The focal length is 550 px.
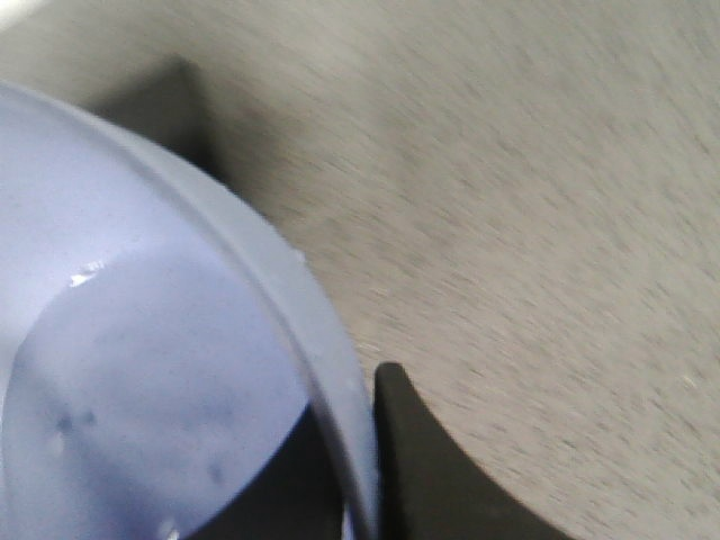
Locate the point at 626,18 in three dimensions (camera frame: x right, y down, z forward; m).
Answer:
(0.134, -0.122, 0.284)

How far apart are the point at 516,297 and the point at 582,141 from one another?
86mm

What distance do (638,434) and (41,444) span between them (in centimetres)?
23.7

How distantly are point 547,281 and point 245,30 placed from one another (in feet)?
0.799

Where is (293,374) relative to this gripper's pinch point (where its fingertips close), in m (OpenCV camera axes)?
(-0.018, -0.004, 0.016)

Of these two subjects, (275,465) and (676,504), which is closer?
(275,465)

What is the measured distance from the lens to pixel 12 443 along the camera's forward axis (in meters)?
0.155

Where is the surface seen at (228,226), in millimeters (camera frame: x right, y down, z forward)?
(-25, -6, 104)

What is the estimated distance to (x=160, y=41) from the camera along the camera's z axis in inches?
14.79

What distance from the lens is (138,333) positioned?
0.151 m

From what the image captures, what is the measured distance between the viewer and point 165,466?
0.147 meters

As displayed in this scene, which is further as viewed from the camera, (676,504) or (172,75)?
(172,75)

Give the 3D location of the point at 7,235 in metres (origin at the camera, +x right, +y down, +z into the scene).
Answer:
(-0.095, -0.006, 0.148)

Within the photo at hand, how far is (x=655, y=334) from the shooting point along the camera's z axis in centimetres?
25.7

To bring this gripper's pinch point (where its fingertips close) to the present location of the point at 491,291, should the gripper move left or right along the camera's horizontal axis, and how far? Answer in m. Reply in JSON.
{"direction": "right", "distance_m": 0.064}

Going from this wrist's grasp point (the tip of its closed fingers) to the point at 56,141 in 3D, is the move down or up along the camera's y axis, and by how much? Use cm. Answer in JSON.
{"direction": "up", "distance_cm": 5.9}

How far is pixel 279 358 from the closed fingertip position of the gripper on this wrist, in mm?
29

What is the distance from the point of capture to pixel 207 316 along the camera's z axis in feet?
0.473

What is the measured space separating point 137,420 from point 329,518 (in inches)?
4.07

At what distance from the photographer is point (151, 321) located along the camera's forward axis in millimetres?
150

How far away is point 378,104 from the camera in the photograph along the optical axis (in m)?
0.319

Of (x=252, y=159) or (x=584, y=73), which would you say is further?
(x=252, y=159)

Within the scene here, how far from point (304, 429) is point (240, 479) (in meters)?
0.063

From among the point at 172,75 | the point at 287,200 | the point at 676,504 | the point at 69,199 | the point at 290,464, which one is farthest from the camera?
the point at 172,75

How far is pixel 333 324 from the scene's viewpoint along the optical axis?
113 millimetres

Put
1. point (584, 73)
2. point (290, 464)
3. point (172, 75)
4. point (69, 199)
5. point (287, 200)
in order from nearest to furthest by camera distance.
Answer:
1. point (290, 464)
2. point (69, 199)
3. point (584, 73)
4. point (287, 200)
5. point (172, 75)

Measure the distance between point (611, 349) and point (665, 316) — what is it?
2.8 centimetres
